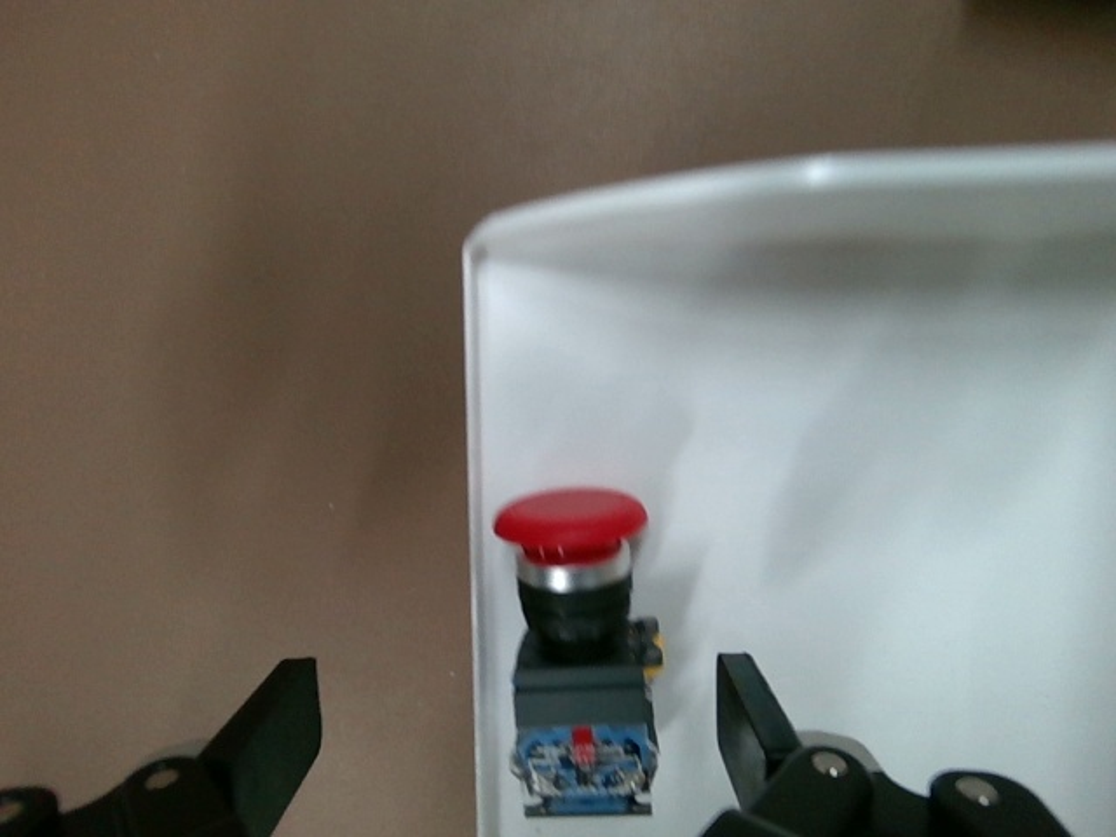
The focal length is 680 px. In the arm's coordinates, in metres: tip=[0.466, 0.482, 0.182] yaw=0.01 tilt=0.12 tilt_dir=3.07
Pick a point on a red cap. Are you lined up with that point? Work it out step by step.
Red cap: at (564, 523)
Going straight down, the gripper lands at: (547, 585)
Offset right in the image ≈ 0.005 m
Offset up in the image ≈ 0.020 m
Image right, in the arm's axes = (cos(yaw), sin(yaw)) = (cos(0.01), sin(0.01)) = (1.000, 0.010)
Image up, in the arm's axes = (-sin(yaw), cos(yaw)) = (-0.010, 1.000)
Move = offset right · image right + offset up · image up = 0.005 · (1.000, 0.010) + 0.020 · (-0.010, 1.000) = (0.005, 0.020) m
New position = tip + move = (0.466, 0.482) + (0.005, 0.020) = (0.471, 0.502) m
Length of the move = √(0.005² + 0.020²) = 0.021 m
Lined up (within 0.02 m)? 0.021 ≥ 0.02, so no
